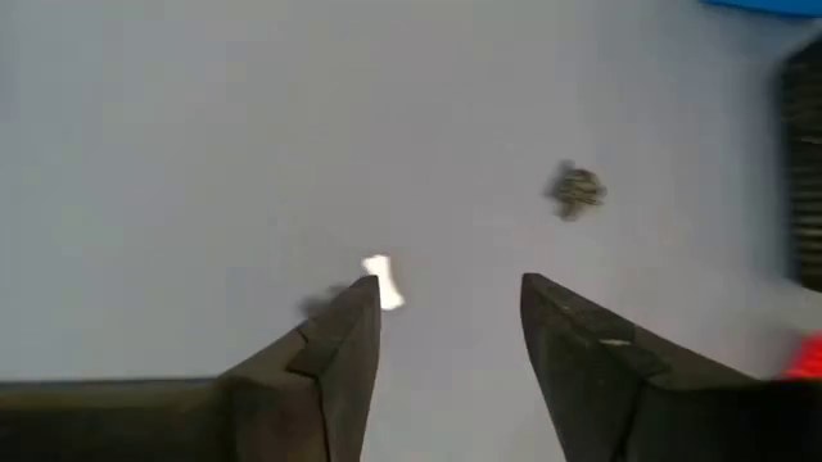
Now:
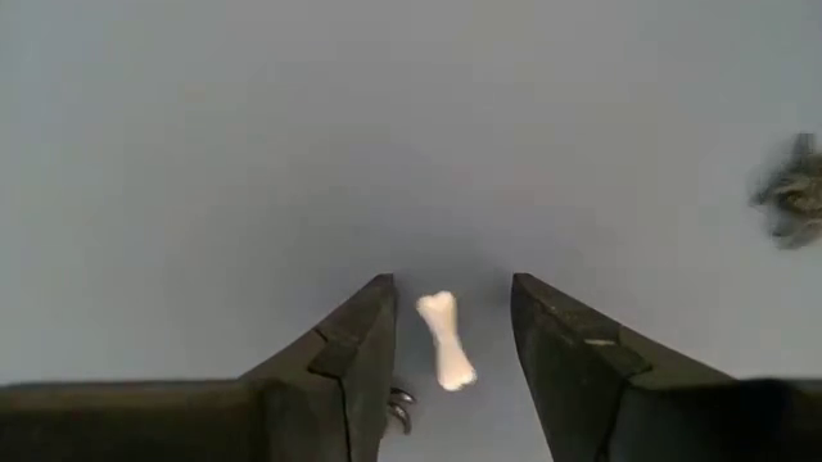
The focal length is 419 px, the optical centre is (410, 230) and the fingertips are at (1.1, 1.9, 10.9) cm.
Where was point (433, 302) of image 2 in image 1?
[372, 262]
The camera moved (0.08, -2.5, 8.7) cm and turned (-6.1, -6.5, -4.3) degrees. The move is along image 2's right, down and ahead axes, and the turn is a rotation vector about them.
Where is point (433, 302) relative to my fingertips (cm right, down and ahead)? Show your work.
Match in image 1: (372, 262)
Lens distortion: small
Without the rotation = (372, 262) rotated by (6.1, 6.5, 4.3) degrees = (419, 216)
Shift in y = 216 − 302 = -86 px
Pixels from centre = 216 − 230 = -14 px
Depth = (focal length × move down − pixels from centre × move ahead) ÷ shift = (419 × (-2.5) − (-14) × 8.7) ÷ (-86) = (-1047.5 − (-121.8)) ÷ (-86) = -925.7 ÷ (-86) = 10.8 cm
Right of the camera = (x − centre x) × depth ÷ focal length = (433 − 410) × 10.8 ÷ 419 = 0.6 cm
Down from the camera = (y − centre y) × depth ÷ focal length = (302 − 230) × 10.8 ÷ 419 = 1.9 cm
From the fingertips = (right, down, depth) − fingertips = (0.6, 1.9, 10.8) − (1.1, 1.9, 10.9) = (-0.5, 0.0, -0.1) cm
Would closing now pinch that exact spot? yes
